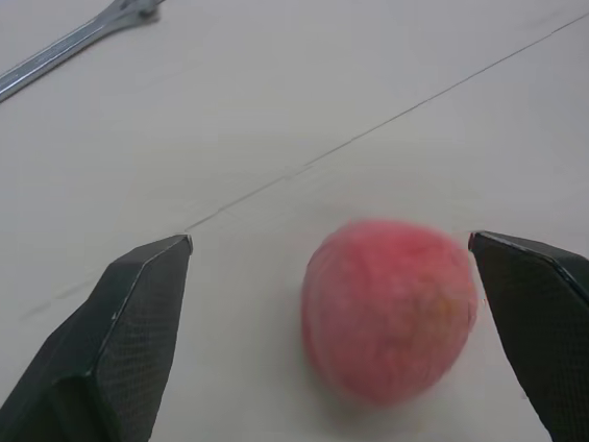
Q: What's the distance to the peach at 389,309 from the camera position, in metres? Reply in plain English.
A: The z-distance from the camera to the peach at 389,309 is 0.110m.
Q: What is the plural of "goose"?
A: Geese
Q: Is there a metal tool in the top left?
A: Yes, part of a metal wrench is visible there.
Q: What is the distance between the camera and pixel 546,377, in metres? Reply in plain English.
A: Seen from the camera, pixel 546,377 lies at a depth of 0.073m.
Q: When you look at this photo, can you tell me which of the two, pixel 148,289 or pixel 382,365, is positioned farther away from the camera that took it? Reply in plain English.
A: Seen from the camera, of pixel 148,289 and pixel 382,365 the further one is pixel 382,365.
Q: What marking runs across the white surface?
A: A thin dark line runs diagonally across it.
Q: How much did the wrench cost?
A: I can't tell its price from the photo.
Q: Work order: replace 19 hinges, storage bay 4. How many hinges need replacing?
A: The work order says 19 hinges need replacing.
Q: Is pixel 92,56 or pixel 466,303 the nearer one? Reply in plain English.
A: Pixel 92,56 and pixel 466,303 differ in depth, and the closer of them is pixel 466,303.
